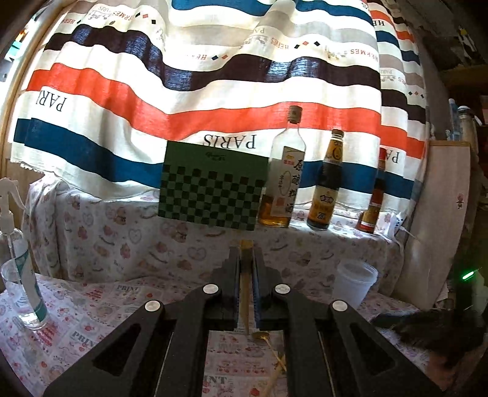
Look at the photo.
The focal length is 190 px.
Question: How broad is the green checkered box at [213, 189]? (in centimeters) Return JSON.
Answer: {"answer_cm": 17.4}

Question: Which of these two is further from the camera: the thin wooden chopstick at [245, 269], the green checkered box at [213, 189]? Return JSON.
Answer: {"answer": "green checkered box"}

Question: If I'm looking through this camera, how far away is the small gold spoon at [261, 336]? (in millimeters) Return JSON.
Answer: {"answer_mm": 247}

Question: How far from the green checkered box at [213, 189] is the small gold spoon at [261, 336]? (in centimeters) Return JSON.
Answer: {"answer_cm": 25.6}

